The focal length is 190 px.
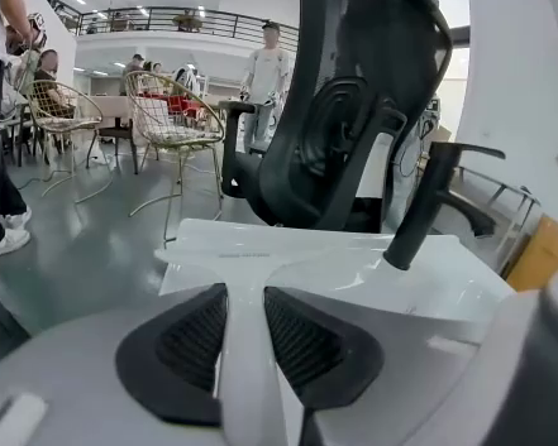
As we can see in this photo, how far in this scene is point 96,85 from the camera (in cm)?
287.5

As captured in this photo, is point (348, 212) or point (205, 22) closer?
point (348, 212)

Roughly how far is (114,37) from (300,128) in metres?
6.647

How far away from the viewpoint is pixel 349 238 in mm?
296

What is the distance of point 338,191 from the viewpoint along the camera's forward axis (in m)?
0.429

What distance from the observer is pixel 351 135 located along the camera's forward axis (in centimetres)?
41.0

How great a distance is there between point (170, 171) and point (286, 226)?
1.580m

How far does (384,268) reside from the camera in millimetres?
262

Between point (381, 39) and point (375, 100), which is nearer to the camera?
point (381, 39)

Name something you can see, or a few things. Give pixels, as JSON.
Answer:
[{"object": "handle", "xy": [249, 379]}]

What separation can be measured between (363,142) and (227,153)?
1.268ft

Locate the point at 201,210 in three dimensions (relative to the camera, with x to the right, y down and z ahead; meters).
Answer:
(-0.500, -0.076, 1.174)

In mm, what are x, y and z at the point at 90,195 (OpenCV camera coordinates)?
(-1276, -150, 915)

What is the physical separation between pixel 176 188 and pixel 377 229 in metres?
1.351

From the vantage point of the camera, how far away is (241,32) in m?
3.636

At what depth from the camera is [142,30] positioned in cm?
265.6

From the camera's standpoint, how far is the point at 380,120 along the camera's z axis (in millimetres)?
363

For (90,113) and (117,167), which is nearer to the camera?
(90,113)
